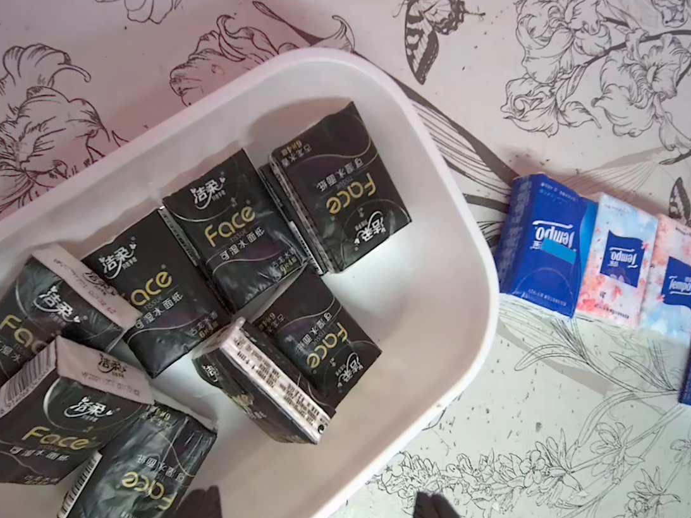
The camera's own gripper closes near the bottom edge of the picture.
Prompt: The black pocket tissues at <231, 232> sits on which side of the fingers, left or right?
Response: Left, judging by the image.

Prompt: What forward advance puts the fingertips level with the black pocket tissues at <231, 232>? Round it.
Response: 13 cm ahead.

